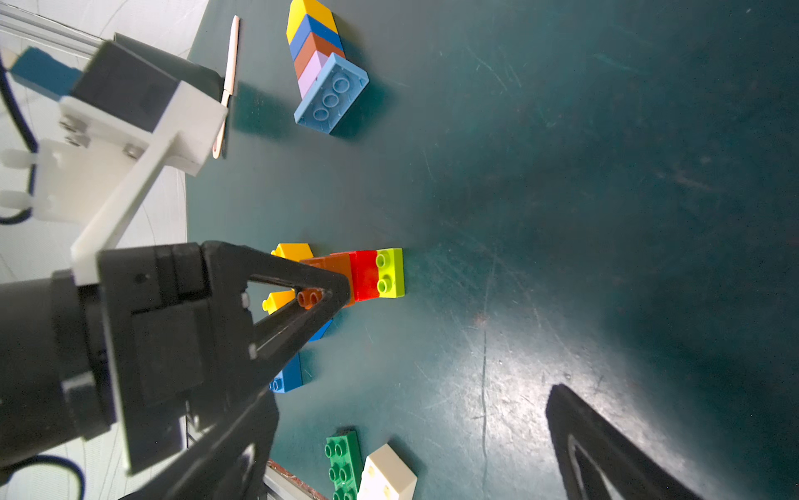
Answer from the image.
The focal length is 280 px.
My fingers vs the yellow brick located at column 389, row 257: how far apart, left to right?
It's 1.1 cm left.
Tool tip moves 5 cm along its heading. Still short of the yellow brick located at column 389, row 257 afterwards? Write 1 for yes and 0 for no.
1
